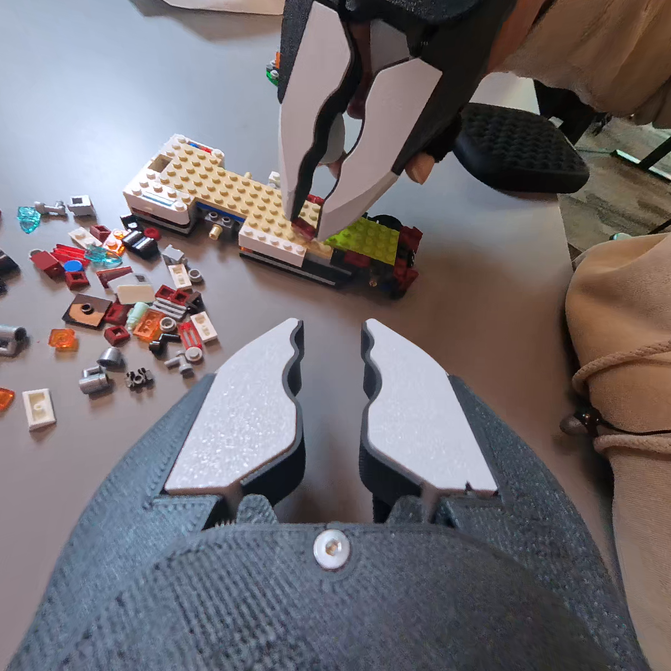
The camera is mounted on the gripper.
**Question:** From the camera's point of view, is pixel [639, 41] or pixel [451, 142] farther away?
**Answer:** Pixel [639, 41].

**Question:** distance from camera to pixel [464, 614]?
**Answer:** 0.042 m.

**Question:** Depth of pixel [22, 277] from the viewer?
**Answer:** 0.153 m.

